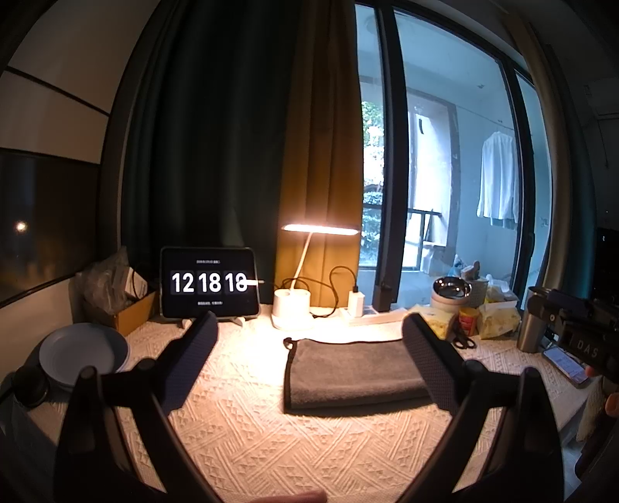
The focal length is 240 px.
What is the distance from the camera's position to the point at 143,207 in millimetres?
538

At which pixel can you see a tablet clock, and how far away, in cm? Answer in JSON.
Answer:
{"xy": [208, 282], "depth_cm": 54.2}

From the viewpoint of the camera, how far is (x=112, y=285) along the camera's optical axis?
0.356 meters

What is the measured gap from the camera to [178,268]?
1.694 ft

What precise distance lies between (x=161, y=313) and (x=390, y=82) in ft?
3.318

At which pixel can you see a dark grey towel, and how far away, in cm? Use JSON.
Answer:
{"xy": [351, 371], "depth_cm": 37.4}

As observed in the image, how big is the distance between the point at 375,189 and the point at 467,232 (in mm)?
1965

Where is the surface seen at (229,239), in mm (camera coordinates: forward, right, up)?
(594, -203, 28)

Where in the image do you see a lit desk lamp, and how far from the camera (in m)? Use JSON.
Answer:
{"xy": [291, 306], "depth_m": 0.579}

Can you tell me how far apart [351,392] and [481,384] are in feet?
0.959

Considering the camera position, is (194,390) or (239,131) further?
(239,131)

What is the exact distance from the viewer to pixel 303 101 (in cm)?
52.5

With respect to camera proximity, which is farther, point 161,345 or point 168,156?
point 168,156

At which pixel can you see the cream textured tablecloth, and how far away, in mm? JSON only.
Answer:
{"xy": [248, 425], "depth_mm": 244}

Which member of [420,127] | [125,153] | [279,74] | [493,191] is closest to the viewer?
[125,153]

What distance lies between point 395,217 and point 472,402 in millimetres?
750

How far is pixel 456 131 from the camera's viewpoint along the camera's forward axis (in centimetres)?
195.6

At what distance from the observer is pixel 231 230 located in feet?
1.929

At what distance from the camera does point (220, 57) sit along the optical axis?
475 millimetres

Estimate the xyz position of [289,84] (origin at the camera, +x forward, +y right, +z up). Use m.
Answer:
(0.554, -0.051, 0.473)

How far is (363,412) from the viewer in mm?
280
